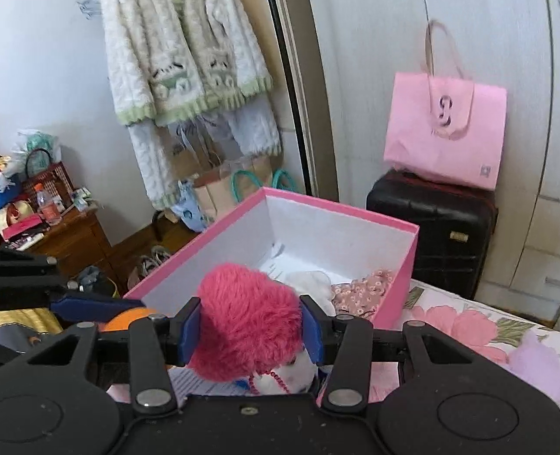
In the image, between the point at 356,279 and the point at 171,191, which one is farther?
the point at 171,191

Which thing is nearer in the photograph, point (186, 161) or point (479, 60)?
point (479, 60)

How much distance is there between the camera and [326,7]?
0.801 metres

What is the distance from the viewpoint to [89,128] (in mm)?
1307

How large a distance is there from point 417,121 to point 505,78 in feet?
0.969

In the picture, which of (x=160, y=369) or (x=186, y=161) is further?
(x=186, y=161)

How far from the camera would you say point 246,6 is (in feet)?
3.362

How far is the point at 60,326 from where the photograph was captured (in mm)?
1039

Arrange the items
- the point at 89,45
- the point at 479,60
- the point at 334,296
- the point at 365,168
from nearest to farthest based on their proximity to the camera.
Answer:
1. the point at 334,296
2. the point at 479,60
3. the point at 365,168
4. the point at 89,45

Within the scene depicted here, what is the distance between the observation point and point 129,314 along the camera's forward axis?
7.01 inches

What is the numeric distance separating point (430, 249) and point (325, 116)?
71.2 cm

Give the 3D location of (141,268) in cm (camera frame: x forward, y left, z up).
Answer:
(147.0, 67.1, -19.8)

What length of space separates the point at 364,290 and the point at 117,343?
11.23 inches

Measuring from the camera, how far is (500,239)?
88.0 cm

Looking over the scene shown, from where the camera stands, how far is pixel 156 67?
2.879 ft

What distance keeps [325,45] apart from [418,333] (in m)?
0.997

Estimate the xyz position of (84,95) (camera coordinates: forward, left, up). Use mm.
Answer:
(1231, 902, 629)

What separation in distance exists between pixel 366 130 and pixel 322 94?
1.080 ft

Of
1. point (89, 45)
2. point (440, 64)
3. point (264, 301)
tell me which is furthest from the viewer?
point (89, 45)

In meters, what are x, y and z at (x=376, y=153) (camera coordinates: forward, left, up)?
(1.003, -0.316, 0.237)

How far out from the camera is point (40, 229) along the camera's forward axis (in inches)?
39.57

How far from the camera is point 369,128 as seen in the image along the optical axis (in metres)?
0.970

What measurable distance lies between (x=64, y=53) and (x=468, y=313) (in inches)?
65.41
